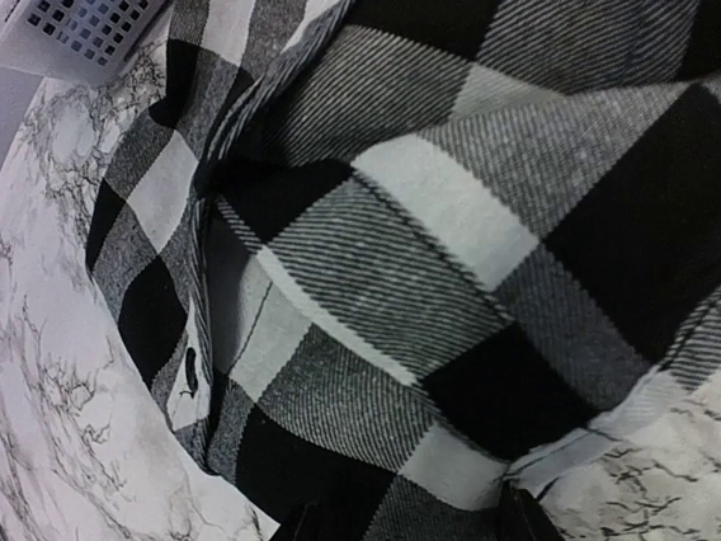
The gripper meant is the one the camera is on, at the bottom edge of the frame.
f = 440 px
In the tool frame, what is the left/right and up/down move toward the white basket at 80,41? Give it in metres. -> It's 0.214 metres left and 0.157 metres up in the gripper's frame.
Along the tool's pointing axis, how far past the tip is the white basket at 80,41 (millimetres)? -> Approx. 203 millimetres.
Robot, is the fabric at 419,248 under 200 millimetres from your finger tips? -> Yes
